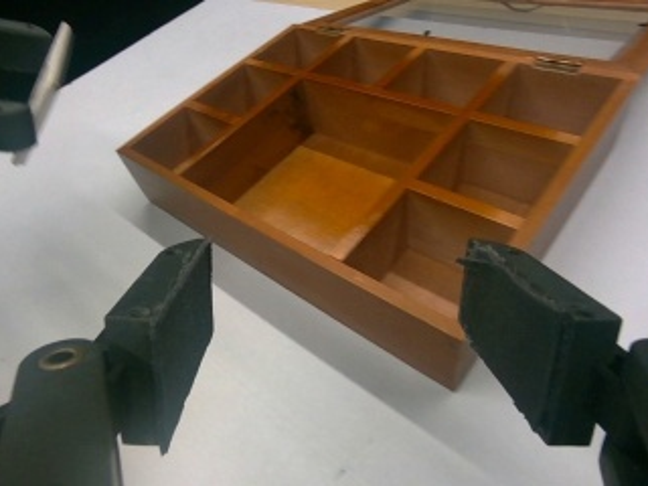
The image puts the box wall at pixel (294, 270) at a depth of 23 centimetres.
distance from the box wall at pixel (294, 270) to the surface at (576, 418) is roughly 17 centimetres
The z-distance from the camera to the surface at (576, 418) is 7 centimetres.
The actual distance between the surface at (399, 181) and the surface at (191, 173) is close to 13 centimetres.
